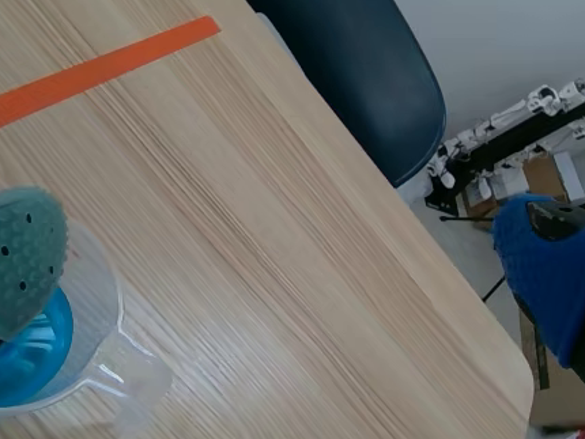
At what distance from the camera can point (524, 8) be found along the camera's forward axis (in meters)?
1.361

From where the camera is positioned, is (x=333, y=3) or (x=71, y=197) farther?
(x=333, y=3)

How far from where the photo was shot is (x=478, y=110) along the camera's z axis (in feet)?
5.783

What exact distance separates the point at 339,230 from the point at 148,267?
0.644 ft

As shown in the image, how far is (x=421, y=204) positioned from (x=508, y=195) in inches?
14.81

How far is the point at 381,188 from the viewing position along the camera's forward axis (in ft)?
1.883

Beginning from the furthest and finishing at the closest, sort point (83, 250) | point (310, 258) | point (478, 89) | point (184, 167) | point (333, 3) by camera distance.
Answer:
1. point (478, 89)
2. point (333, 3)
3. point (310, 258)
4. point (184, 167)
5. point (83, 250)

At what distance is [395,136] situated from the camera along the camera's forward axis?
1.937 ft

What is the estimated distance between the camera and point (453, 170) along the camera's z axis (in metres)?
1.923

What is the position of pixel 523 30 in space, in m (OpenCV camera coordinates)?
(0.647, -0.532, 1.428)

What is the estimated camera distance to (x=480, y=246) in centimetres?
210.1

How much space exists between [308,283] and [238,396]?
11.6 centimetres

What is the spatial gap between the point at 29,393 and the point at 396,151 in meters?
0.431

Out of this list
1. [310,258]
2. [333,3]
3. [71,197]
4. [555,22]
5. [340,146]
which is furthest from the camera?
[555,22]

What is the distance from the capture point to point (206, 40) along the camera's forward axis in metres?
0.494

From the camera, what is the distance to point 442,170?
188.4 centimetres

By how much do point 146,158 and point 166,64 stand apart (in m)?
0.097

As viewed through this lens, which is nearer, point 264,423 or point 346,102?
point 264,423

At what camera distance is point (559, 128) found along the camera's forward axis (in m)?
1.615

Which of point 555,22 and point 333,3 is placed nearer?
point 333,3

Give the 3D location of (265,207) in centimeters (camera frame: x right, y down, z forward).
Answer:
(-2.2, -1.1, 46.2)

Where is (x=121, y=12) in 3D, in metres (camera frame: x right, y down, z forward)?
(-0.142, -0.172, 0.444)

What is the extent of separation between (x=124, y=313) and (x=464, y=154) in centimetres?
171.3
